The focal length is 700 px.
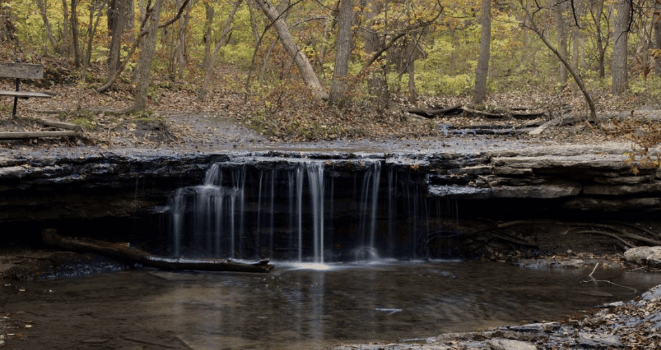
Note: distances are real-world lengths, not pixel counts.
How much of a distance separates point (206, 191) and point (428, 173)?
12.9ft

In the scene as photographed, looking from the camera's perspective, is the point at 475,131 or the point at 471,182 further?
the point at 475,131

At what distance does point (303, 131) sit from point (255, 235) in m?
5.45

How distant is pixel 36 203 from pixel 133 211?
162 cm

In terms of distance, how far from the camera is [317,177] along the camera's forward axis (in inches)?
486

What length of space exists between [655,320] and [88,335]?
595 centimetres

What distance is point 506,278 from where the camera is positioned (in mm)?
10846

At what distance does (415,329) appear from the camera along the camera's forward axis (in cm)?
800

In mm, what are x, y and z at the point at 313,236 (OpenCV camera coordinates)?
(-306, 1111, 12530)

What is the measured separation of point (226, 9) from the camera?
28.5m

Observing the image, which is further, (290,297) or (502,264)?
(502,264)

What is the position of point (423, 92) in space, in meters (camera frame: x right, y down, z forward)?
(3.46, -3.08, 26.22)

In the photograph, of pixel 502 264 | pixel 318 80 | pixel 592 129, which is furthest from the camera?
pixel 318 80

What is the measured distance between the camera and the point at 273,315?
8.58m

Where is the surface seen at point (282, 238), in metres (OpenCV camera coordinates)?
(-0.86, 1.13, 12.47)

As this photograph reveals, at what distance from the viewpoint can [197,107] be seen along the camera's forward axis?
19.2 metres

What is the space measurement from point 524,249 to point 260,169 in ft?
16.2

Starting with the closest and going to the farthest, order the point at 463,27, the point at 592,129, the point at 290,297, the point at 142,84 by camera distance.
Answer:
the point at 592,129 → the point at 290,297 → the point at 142,84 → the point at 463,27

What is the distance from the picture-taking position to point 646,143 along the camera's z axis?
5.78m

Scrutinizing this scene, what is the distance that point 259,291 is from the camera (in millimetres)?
9761

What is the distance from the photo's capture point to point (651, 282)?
33.6 feet

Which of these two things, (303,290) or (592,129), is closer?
(592,129)

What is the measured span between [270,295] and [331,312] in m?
1.17
